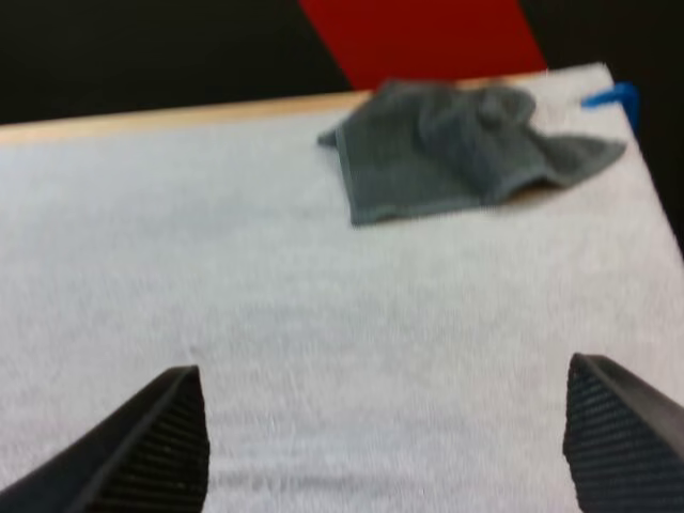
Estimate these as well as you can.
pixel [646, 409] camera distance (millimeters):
89
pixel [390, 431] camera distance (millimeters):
407
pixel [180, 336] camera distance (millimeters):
501
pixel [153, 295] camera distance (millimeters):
543
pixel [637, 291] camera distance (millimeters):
459
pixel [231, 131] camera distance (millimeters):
723
